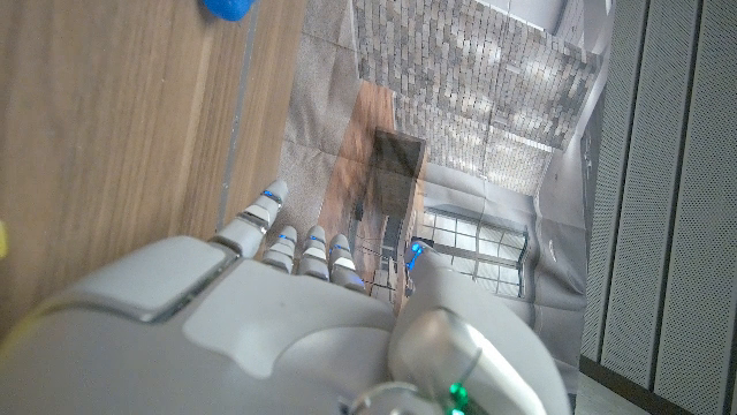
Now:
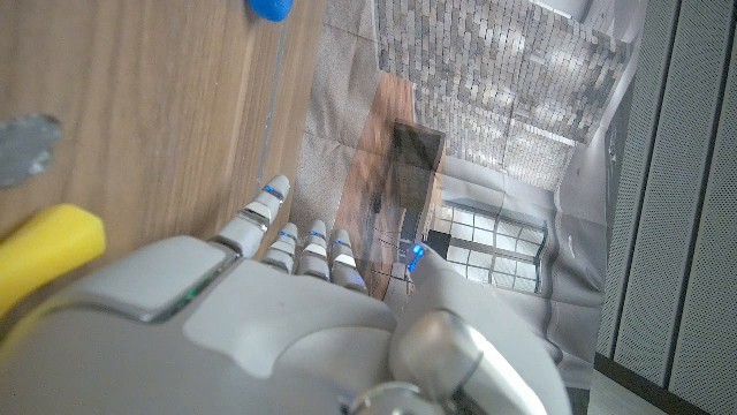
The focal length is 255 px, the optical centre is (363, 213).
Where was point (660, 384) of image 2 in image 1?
[645, 386]
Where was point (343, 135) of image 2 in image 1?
[324, 142]
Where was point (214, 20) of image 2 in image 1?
[157, 14]
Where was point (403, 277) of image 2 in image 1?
[386, 284]
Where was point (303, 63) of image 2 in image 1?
[279, 70]
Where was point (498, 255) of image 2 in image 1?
[480, 260]
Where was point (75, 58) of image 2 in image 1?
out of view
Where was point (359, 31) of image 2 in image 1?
[339, 41]
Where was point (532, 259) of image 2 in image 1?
[514, 264]
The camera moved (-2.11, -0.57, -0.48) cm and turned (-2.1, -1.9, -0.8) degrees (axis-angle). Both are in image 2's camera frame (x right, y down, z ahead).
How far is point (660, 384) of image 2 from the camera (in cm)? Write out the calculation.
In image 1: (645, 386)
Lens distortion: small, but non-square pixels can throw off triangulation
Depth ≈ 105.3 cm
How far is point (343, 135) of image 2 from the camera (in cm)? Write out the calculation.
In image 1: (324, 142)
Lens distortion: small
With the camera's turn undone = (324, 142) rotated by (2.1, 1.9, 0.8) degrees = (333, 132)
Parallax in x = 333 − 343 = -10 px
Pixels from centre = 333 − 363 = -30 px
Depth = (focal length × move right − pixels from centre × move ahead) ÷ parallax = (255 × (-2.11) − (-30) × (-0.48)) ÷ (-10) = (-538.05 − 14.4) ÷ (-10) = -552.45 ÷ (-10) = 55.2 cm
